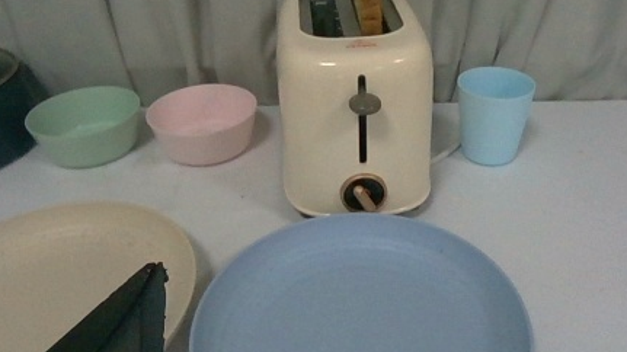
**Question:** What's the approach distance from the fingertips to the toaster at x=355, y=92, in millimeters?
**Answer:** about 332 mm

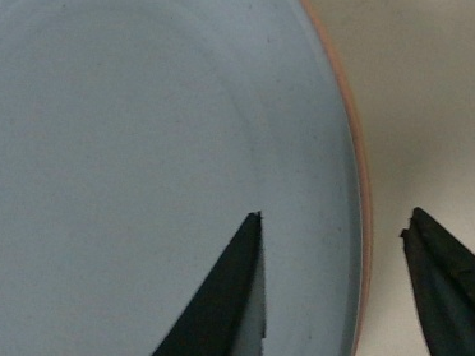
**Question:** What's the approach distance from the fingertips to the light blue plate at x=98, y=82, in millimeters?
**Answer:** about 94 mm

